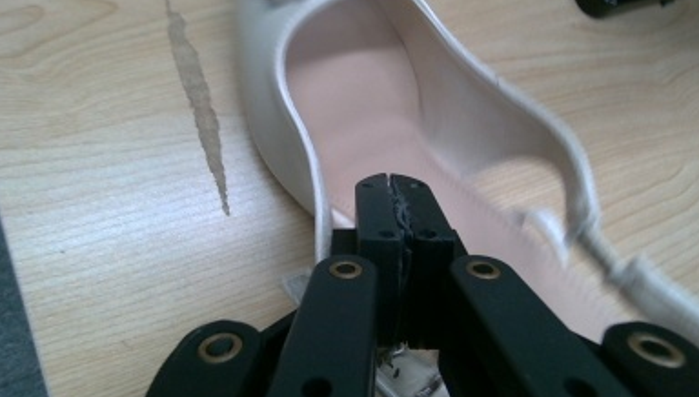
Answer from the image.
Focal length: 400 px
From the lens, pixel (665, 137) is about 22.2 cm away.
From the lens, pixel (60, 13) is about 15.1 cm away.
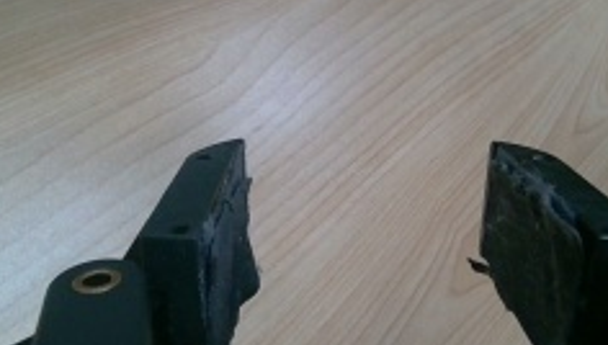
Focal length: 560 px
From the lens, pixel (434, 186) is about 23.0 cm away.
From the lens, pixel (323, 274) is about 19.4 cm away.
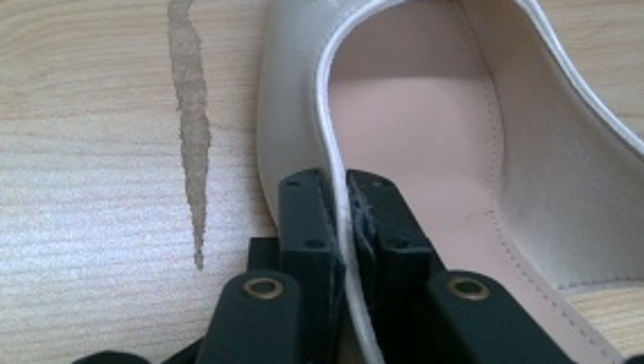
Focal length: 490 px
From the lens, pixel (184, 344) is about 11.9 cm away.
From the lens, pixel (385, 46) is about 16.1 cm away.
